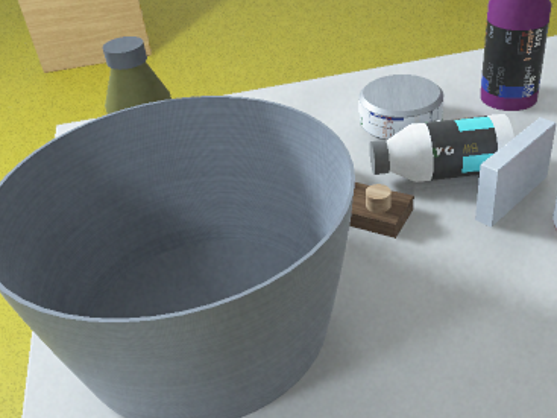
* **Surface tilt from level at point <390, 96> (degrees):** 0 degrees
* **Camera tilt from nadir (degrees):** 53 degrees
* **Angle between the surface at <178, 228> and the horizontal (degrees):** 77 degrees
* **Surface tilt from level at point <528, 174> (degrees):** 90 degrees
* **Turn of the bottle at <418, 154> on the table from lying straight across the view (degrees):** 3 degrees
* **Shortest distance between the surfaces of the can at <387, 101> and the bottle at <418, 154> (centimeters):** 3cm
